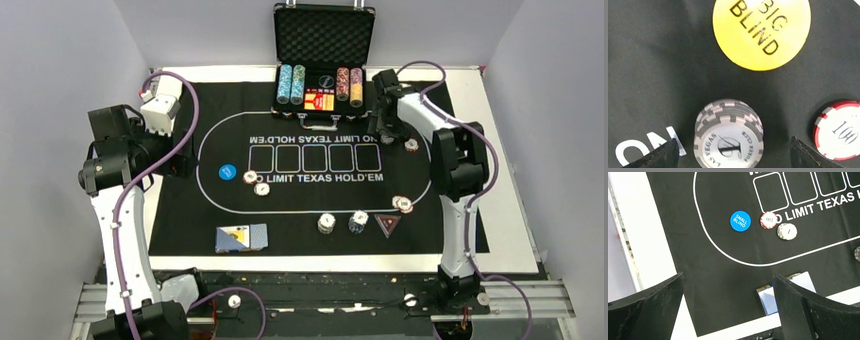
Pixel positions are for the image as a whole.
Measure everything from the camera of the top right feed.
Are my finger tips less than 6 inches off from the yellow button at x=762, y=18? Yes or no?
Yes.
